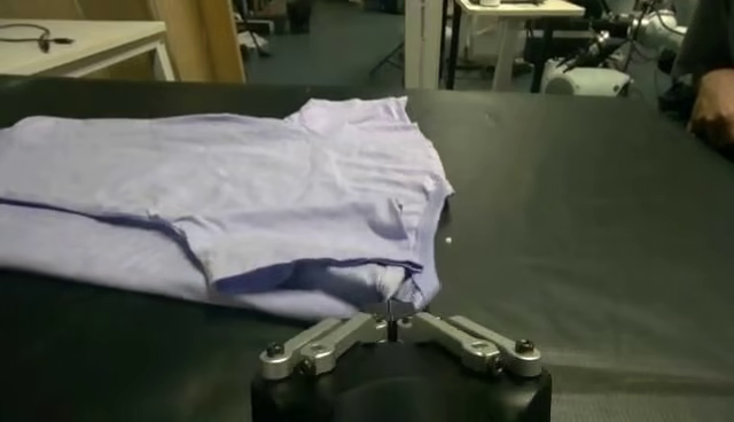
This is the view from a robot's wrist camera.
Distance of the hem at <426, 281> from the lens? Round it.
27 centimeters.
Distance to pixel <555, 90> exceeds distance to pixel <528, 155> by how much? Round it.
206 centimeters.
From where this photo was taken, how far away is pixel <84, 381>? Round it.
22 centimeters.
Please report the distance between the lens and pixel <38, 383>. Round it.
22 centimeters.
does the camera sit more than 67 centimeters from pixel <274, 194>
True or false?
False.
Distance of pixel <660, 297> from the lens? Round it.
26 centimeters.
